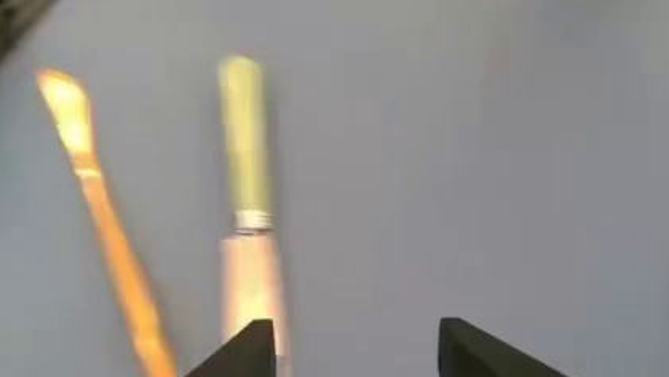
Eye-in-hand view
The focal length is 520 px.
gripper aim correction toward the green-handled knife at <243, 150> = Left by 3.9 cm, up by 1.6 cm.
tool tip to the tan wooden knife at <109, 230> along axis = 12.1 cm.
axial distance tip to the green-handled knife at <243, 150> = 15.1 cm.
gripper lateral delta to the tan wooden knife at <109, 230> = Left by 9.6 cm.
